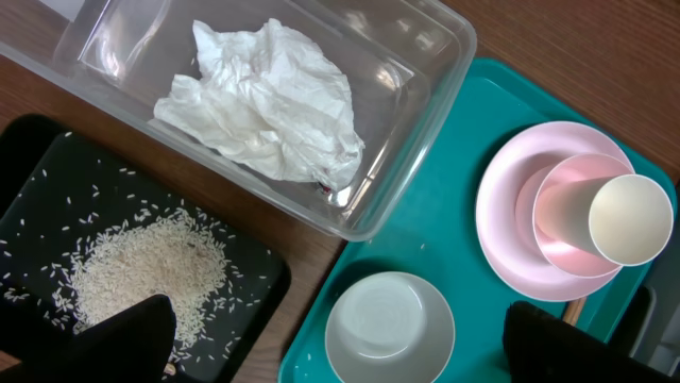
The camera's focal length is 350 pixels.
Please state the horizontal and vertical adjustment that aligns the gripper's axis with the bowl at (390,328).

right by 5.2 cm / down by 21.3 cm

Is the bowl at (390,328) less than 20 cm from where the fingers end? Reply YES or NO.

NO

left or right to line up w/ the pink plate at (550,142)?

right

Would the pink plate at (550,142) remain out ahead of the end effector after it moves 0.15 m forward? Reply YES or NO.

YES

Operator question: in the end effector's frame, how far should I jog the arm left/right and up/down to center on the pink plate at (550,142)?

right by 22.5 cm / down by 4.1 cm

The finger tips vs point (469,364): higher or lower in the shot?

higher

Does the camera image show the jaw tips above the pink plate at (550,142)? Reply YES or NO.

NO

